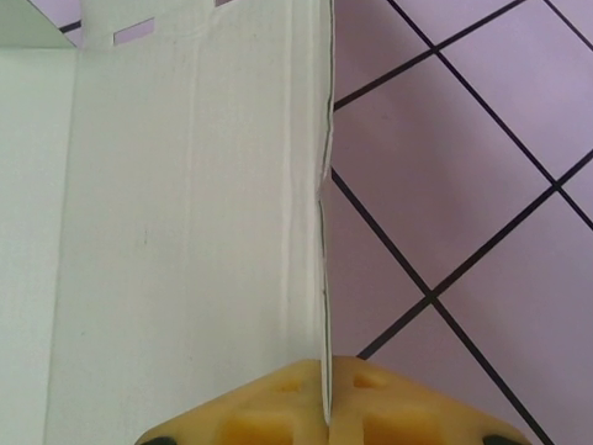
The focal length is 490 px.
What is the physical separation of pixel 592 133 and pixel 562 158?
0.03 m

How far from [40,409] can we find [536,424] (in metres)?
0.19

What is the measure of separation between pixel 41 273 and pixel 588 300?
23.8 centimetres

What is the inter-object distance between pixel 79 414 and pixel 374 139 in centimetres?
16.9

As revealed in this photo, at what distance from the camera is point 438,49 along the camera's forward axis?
26.9 cm

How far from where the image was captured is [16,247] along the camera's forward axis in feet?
0.55

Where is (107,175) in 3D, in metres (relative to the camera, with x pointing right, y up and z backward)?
(-0.064, 0.016, -0.166)

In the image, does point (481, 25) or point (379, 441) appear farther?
point (481, 25)

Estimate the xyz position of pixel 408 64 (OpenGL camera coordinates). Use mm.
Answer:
(61, 86, -261)

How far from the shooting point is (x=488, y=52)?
0.905 ft

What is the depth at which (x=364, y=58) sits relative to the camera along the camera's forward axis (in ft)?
0.84

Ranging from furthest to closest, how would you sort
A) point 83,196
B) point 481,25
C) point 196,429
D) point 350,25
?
1. point 481,25
2. point 350,25
3. point 83,196
4. point 196,429

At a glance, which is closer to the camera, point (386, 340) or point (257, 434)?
point (257, 434)

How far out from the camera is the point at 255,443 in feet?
0.24

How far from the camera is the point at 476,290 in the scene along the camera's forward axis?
222 mm

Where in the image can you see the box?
(143,213)

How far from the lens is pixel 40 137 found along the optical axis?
0.17 m

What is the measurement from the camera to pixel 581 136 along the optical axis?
26.7 cm
